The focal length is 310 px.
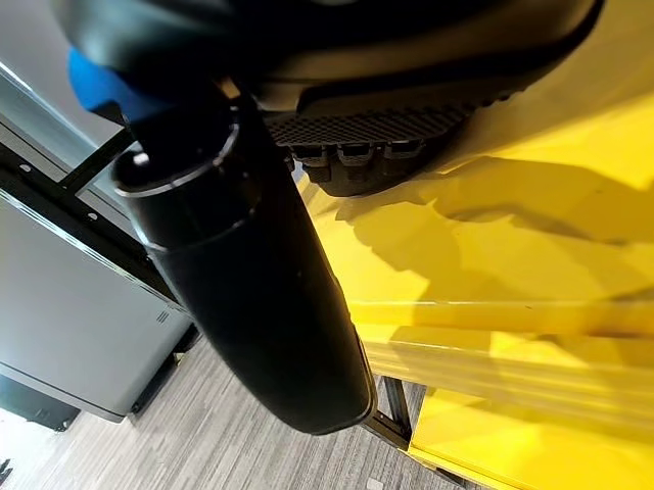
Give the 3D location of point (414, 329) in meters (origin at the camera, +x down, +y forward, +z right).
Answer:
(0.036, 0.150, 0.043)

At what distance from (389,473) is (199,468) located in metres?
0.76

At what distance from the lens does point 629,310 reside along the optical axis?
0.294ft

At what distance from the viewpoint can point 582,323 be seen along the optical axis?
10.0 centimetres

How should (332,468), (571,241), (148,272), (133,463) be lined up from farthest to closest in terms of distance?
(133,463), (332,468), (148,272), (571,241)

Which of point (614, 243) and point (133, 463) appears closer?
point (614, 243)

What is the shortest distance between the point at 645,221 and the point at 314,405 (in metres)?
0.12

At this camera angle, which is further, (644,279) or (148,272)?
(148,272)

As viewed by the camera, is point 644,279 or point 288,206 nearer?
point 288,206

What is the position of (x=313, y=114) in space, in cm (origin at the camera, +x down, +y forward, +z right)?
(-3.0, 6.6, -0.3)

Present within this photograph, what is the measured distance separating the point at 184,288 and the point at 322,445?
91.6 cm

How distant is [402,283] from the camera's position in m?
0.16

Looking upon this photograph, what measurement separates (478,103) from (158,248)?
0.07 metres

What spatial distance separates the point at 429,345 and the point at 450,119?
0.10 metres

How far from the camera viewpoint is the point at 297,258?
71mm

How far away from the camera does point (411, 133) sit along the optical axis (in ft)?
0.24

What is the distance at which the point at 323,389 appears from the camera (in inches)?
3.45

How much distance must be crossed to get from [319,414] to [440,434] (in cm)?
47.1

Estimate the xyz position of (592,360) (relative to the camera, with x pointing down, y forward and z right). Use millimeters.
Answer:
(34, 97, 85)

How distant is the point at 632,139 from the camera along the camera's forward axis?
118 mm

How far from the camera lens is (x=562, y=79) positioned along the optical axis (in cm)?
16.8

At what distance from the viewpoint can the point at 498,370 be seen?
124 mm

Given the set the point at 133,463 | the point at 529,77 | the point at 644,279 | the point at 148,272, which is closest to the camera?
the point at 529,77
